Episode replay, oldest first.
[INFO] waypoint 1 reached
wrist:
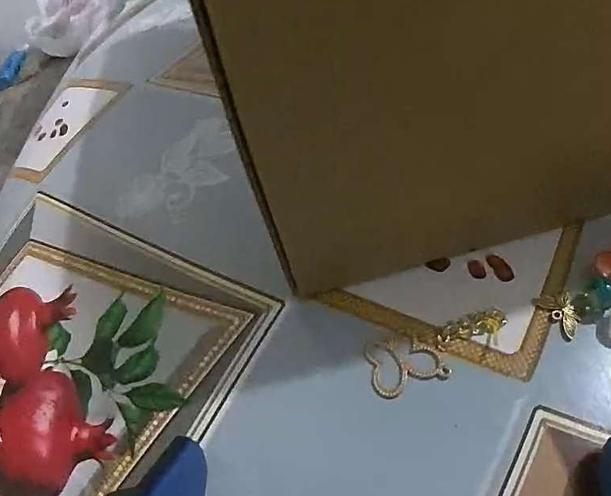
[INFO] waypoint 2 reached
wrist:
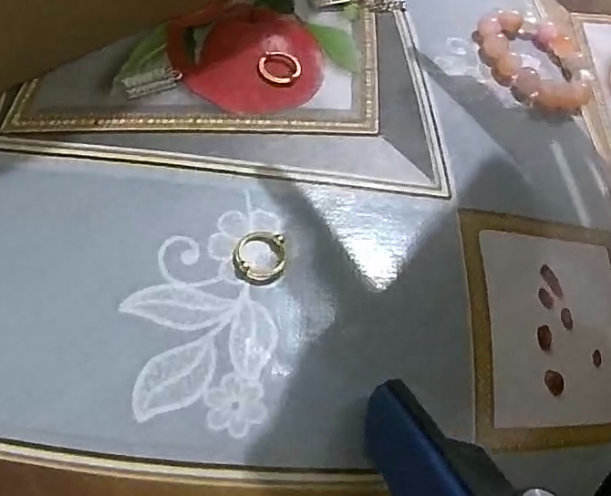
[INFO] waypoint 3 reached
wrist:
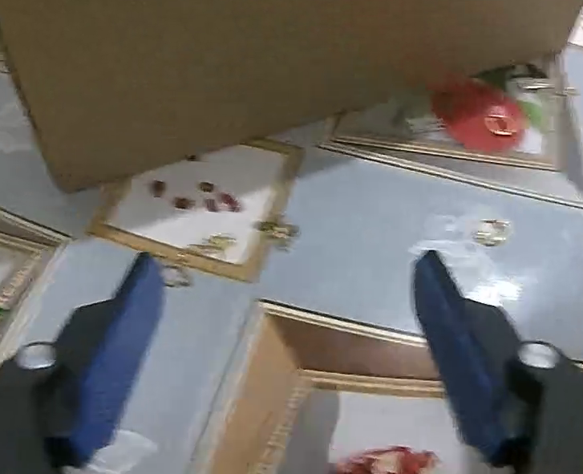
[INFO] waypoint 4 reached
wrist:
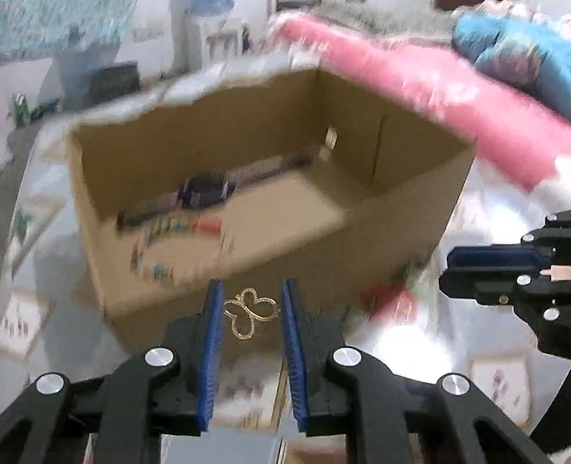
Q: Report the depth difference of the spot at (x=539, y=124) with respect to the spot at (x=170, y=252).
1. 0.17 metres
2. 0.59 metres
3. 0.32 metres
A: 1.
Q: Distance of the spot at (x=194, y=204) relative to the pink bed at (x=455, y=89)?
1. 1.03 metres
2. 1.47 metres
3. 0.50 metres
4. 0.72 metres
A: 3.
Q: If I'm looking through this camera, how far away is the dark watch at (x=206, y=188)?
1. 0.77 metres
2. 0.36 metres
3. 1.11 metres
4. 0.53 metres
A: 2.
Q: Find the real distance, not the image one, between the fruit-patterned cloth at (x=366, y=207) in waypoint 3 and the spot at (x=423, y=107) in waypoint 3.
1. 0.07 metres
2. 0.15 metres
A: 1.
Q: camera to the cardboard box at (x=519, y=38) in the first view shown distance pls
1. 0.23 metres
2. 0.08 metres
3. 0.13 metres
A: 2.
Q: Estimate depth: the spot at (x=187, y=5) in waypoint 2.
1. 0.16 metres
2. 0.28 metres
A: 1.
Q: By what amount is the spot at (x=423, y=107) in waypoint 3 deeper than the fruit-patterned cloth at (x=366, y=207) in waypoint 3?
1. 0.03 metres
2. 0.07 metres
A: 1.
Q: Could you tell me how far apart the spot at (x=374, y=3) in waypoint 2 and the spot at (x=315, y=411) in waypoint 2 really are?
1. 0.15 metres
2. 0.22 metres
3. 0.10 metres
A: 1.
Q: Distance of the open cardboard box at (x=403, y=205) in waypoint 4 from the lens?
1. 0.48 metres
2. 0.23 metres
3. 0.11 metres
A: 2.
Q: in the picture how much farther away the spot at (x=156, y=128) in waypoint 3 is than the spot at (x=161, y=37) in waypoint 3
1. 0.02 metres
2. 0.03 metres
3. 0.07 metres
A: 2.
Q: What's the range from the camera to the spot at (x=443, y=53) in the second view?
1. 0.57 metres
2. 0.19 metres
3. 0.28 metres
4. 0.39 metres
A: 2.
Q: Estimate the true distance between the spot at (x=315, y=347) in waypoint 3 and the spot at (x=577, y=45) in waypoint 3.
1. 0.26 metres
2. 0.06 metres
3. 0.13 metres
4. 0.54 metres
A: 1.
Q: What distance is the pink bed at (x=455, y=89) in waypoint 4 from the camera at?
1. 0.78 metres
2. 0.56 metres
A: 2.
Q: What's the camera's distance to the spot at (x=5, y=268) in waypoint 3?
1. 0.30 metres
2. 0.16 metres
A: 2.
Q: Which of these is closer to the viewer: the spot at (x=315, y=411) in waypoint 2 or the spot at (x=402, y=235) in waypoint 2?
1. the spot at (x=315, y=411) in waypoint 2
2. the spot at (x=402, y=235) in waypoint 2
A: 1.
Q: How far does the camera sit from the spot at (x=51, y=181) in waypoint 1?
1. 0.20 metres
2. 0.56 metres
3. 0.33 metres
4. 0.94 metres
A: 1.
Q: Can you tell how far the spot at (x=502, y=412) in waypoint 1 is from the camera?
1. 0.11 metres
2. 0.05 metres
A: 1.
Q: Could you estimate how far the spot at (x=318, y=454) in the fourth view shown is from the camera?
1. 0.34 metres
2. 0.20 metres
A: 2.
